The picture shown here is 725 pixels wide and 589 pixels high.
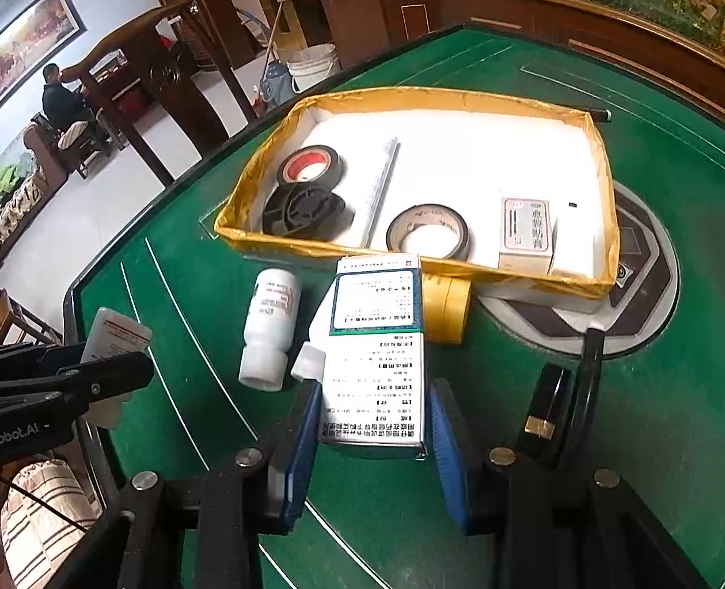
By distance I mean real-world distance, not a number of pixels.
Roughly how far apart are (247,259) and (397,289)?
211 mm

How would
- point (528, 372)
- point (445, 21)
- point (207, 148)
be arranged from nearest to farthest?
point (528, 372)
point (207, 148)
point (445, 21)

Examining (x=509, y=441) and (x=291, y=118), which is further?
(x=291, y=118)

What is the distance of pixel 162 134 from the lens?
248.6 cm

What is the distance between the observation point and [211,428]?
0.735 feet

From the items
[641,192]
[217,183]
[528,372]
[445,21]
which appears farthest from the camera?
[445,21]

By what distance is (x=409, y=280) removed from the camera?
127 mm

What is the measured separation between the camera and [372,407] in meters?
0.107

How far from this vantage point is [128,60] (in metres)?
0.584

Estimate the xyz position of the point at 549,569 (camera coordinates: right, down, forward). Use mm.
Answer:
(31, 47, 40)

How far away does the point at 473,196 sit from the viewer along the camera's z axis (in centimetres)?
26.5

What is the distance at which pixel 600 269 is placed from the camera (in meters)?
0.174

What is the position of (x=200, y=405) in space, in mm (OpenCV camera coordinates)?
(-122, 83, 236)

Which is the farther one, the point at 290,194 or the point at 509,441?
the point at 290,194

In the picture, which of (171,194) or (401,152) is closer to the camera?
(401,152)

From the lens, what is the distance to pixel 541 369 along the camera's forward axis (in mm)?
194

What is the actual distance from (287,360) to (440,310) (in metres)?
0.105

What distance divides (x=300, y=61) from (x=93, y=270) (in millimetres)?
1798

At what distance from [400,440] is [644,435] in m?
0.173

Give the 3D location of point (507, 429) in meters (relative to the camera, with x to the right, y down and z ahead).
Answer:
(0.083, 0.078, 0.181)

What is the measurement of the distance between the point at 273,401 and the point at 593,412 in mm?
204

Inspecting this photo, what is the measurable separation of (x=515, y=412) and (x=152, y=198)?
7.634 ft

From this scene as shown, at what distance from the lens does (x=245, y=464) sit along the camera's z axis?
74mm
